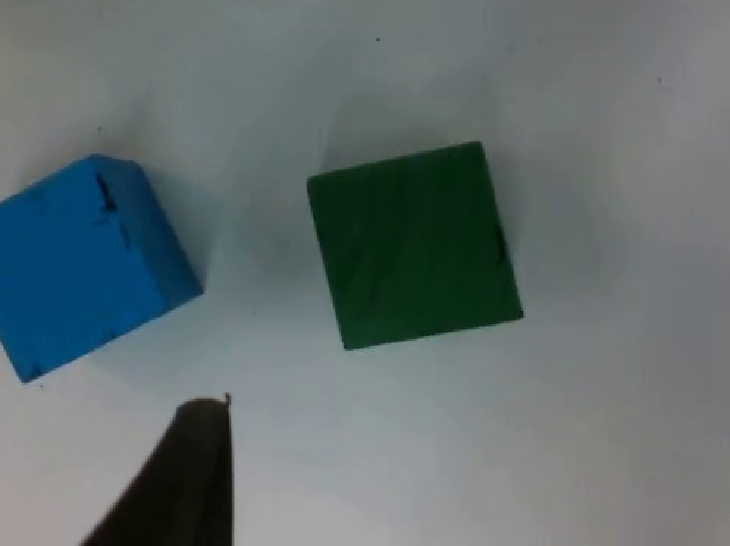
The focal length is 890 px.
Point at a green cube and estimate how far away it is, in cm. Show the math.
Pixel: (414, 245)
Edges: (325, 268), (501, 227)
Size in pixels = √((501 − 325)² + (268 − 227)²) = 181 px
True size ≈ 4.8 cm
Depth = focal length × true size ÷ size in pixels = 890 × 4.8 ÷ 181 = 23.6 cm
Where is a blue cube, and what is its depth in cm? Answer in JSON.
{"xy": [75, 267], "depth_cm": 25.3}
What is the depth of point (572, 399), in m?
0.283
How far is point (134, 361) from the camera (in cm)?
30.2
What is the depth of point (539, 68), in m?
0.285
